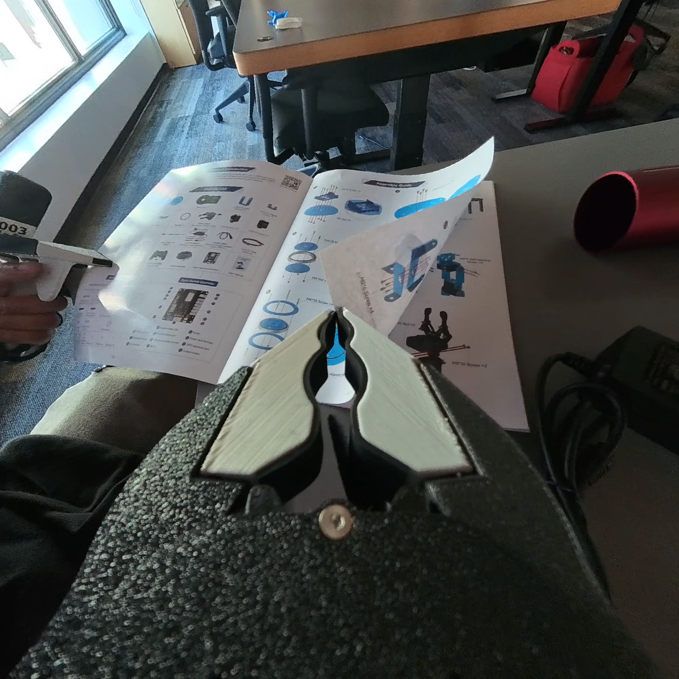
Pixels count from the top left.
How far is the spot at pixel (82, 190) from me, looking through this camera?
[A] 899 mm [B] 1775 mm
B
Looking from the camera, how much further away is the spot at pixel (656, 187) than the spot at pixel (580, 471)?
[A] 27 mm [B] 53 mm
B
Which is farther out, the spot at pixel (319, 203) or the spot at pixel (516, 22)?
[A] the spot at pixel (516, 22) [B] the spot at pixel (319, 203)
A
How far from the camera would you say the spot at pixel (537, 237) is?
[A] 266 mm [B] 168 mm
A
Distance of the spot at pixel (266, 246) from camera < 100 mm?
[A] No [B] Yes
A
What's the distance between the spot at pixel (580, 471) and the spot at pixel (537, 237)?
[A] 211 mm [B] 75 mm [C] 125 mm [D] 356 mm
A
